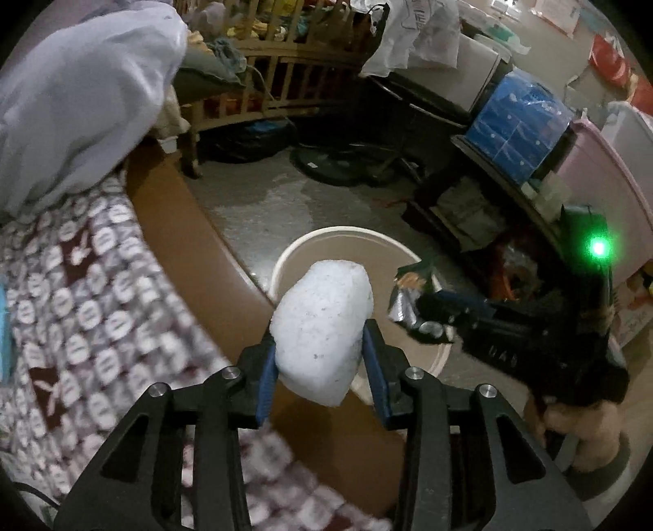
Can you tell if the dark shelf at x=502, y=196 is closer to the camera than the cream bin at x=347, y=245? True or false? false
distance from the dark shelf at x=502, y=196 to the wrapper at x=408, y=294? 82.9 cm
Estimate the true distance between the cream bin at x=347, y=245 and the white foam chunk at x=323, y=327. 31.3 cm
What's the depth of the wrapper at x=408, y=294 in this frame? 19.6 cm
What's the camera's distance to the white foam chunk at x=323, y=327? 10.6 cm
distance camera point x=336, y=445 14.8 cm
